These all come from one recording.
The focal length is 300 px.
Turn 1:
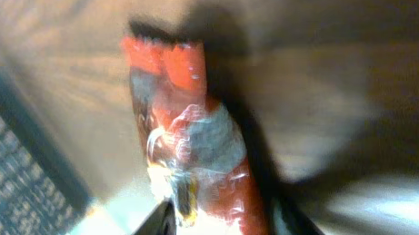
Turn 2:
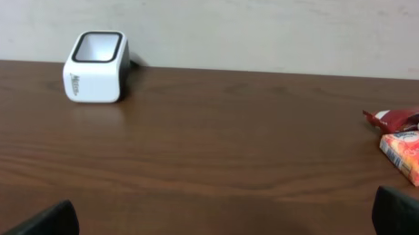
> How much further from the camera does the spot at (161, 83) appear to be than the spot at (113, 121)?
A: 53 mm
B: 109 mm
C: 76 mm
B: 109 mm
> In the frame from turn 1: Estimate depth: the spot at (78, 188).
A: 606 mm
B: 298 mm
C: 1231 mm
A: 606 mm
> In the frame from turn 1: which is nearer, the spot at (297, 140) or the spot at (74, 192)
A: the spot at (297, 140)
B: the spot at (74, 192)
A: the spot at (297, 140)
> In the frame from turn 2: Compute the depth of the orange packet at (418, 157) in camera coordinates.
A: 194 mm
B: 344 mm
B: 344 mm
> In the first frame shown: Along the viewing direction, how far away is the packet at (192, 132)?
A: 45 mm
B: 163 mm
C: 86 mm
C: 86 mm
